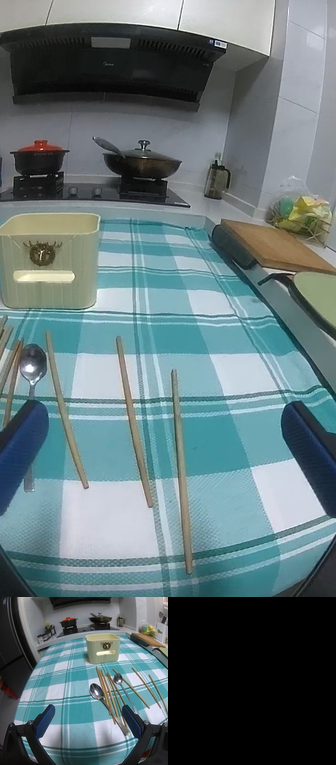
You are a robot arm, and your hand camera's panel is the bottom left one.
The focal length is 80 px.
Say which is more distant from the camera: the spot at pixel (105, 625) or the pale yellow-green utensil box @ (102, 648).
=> the spot at pixel (105, 625)
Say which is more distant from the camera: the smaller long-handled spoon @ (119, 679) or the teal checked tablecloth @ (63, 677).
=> the teal checked tablecloth
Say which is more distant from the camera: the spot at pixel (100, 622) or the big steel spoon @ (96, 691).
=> the spot at pixel (100, 622)
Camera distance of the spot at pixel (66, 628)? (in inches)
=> 34.0 in
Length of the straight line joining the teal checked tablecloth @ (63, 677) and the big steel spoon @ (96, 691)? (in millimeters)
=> 182 mm
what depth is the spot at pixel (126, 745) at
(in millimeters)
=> 132 mm
